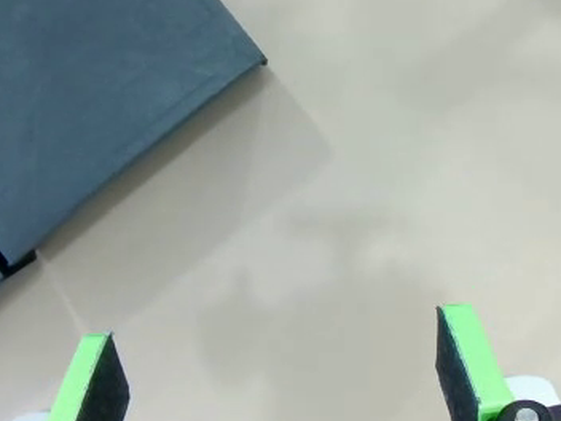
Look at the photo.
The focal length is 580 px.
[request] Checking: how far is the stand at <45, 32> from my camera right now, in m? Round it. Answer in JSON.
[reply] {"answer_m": 0.34}
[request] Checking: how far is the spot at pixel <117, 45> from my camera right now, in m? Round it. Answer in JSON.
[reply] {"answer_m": 0.34}
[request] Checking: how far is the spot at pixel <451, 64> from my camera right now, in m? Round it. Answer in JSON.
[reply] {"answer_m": 0.39}
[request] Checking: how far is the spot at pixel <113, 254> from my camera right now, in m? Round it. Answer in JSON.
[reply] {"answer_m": 0.40}
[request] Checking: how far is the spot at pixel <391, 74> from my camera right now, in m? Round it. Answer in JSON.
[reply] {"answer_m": 0.39}
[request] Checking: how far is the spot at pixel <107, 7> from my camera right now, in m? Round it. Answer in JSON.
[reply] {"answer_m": 0.34}
